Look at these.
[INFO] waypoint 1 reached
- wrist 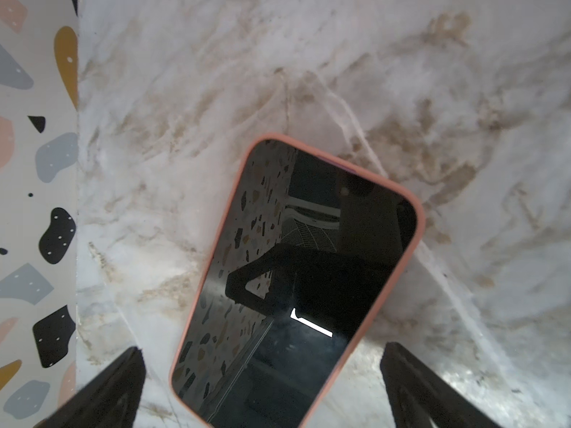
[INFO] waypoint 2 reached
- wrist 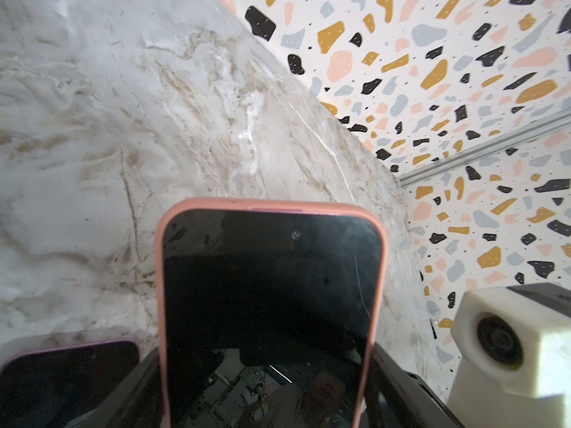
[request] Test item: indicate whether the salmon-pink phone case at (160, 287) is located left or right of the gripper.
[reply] Left
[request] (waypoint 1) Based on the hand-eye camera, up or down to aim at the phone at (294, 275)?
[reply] Up
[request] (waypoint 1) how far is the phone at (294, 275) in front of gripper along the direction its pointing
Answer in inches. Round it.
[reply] 1 inch
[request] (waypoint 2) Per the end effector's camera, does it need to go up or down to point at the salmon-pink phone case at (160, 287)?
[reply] Up
